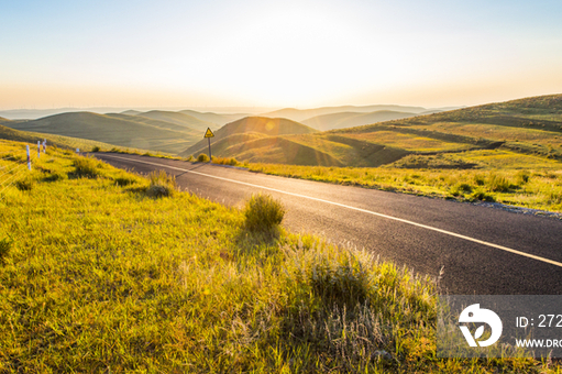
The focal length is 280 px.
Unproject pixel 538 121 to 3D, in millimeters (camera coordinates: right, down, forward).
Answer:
(63793, -16718, 73650)

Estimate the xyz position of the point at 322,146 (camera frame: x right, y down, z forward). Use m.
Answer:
(9.00, -9.16, 62.80)

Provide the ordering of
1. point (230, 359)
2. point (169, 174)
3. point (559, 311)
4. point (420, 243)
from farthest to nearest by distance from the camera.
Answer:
point (169, 174) > point (420, 243) > point (559, 311) > point (230, 359)

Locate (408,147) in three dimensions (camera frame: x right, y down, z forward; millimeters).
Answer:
(24734, -7910, 56574)

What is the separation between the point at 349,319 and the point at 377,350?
42cm

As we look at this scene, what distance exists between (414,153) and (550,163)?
56.2ft

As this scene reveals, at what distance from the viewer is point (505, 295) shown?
148 inches

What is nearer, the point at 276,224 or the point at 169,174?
the point at 276,224

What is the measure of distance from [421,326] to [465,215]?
5.47m

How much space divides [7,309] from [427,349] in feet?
13.6

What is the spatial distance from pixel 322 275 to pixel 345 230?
300 cm

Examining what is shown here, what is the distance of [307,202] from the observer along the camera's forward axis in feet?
28.5

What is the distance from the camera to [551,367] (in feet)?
8.64

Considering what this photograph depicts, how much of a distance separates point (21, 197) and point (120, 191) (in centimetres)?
228

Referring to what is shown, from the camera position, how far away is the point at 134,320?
111 inches

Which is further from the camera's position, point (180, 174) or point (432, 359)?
point (180, 174)

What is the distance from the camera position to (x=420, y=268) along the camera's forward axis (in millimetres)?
4506

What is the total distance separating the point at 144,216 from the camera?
19.9ft

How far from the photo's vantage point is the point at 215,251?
14.9ft

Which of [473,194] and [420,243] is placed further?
[473,194]

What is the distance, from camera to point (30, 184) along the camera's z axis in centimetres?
805

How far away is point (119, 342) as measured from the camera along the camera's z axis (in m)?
2.53

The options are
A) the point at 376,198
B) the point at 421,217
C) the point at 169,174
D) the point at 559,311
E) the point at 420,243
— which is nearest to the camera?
the point at 559,311
